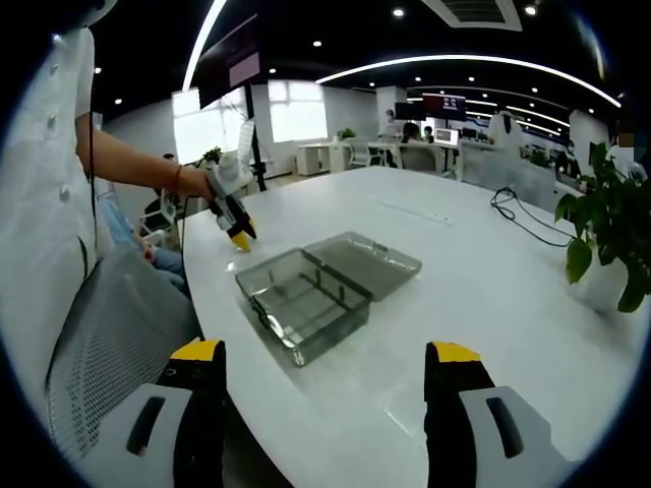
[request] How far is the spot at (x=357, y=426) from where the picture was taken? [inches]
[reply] 5.7
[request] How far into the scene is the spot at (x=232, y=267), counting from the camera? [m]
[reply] 0.394
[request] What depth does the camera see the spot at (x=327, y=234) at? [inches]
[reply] 19.2
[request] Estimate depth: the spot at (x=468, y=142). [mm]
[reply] 1258
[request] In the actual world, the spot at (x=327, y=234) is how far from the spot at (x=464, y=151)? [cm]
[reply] 159.8
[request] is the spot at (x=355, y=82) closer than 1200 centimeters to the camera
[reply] Yep.
